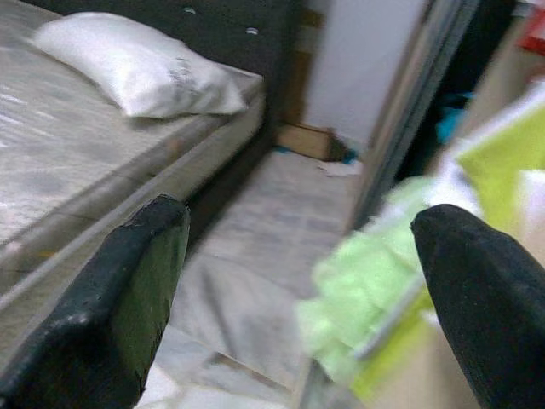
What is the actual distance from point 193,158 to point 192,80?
8.37 inches

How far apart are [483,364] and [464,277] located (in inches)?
0.69

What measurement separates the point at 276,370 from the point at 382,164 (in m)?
0.63

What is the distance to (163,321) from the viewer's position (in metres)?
0.08

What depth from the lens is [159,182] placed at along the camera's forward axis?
2.829ft

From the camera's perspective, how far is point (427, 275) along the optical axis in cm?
9.6

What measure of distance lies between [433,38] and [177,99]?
659 mm

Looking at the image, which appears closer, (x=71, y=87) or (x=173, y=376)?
(x=173, y=376)

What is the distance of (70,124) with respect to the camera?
84.6cm

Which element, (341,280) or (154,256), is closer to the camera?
(154,256)

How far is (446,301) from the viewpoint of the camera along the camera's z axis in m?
0.08

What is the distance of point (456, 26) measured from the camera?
0.79 metres

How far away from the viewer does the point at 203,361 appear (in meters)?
0.88

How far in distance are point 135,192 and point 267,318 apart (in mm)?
512

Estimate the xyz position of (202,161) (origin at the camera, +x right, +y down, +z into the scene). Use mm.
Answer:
(-213, -116, 1051)

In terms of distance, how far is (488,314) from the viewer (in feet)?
0.22

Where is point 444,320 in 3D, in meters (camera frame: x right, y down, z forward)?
(0.043, 0.030, 0.086)

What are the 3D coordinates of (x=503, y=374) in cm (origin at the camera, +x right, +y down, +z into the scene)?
(4.3, 3.3, 6.5)

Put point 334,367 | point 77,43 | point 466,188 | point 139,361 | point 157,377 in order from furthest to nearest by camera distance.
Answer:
point 77,43, point 157,377, point 334,367, point 466,188, point 139,361

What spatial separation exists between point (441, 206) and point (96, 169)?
0.76 metres

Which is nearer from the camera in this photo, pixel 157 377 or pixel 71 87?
pixel 157 377

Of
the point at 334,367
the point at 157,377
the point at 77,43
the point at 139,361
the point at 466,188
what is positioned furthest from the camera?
the point at 77,43

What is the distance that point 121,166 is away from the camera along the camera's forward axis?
0.76 m
